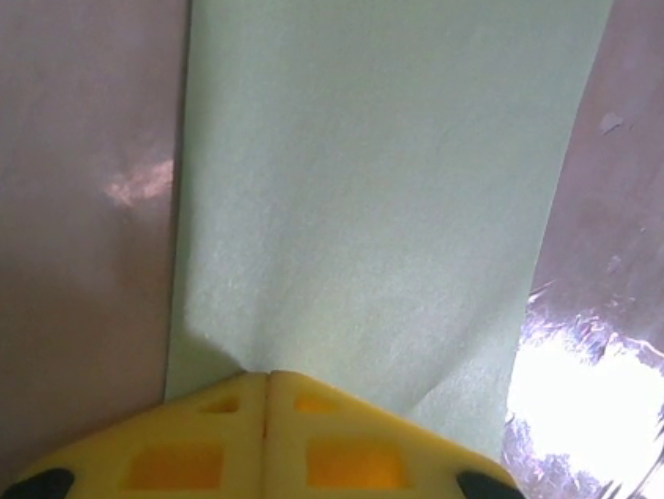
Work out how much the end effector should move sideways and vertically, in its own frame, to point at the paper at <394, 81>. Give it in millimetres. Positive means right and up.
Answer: [+19, +46]
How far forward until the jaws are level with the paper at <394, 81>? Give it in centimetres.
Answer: 1.7
